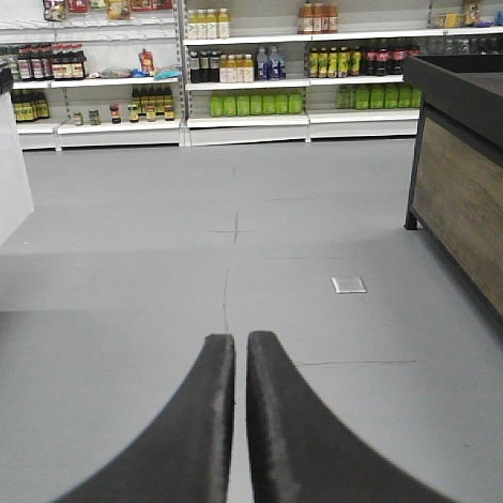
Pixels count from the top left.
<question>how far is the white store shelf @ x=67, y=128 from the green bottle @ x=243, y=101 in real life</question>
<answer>~52 in</answer>
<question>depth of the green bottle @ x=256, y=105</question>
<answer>~158 in</answer>
